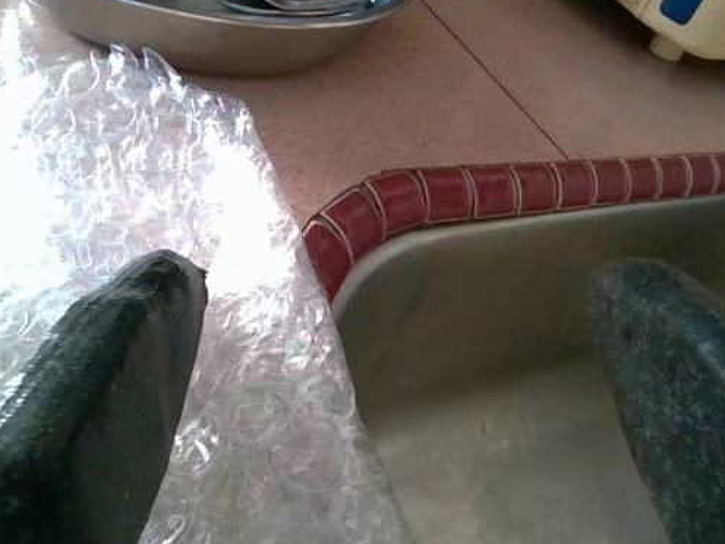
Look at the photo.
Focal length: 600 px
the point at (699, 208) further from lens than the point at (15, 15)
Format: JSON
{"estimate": true}
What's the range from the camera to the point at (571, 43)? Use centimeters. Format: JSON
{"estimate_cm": 31.4}
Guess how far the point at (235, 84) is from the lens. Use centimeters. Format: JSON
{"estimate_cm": 21.1}
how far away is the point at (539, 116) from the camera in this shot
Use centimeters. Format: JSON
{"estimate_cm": 25.1}
